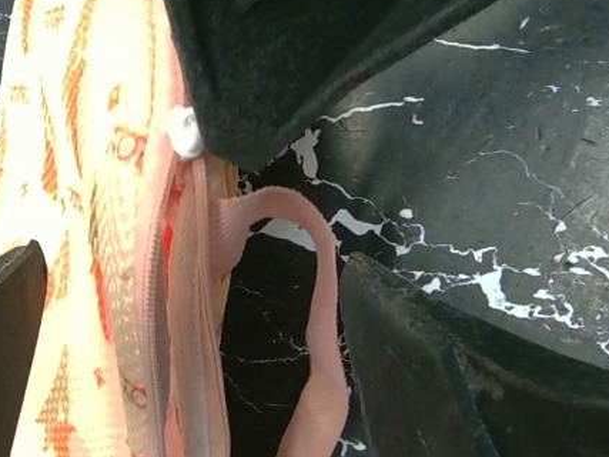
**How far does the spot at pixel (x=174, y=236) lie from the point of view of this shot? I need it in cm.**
approx. 11.6 centimetres

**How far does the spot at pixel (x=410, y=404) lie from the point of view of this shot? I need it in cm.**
approx. 10.4 centimetres

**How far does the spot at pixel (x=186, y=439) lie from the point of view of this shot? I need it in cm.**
approx. 13.8 centimetres

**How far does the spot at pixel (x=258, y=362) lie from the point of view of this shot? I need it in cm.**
approx. 25.5 centimetres

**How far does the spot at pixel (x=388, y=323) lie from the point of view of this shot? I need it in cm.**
approx. 11.4 centimetres

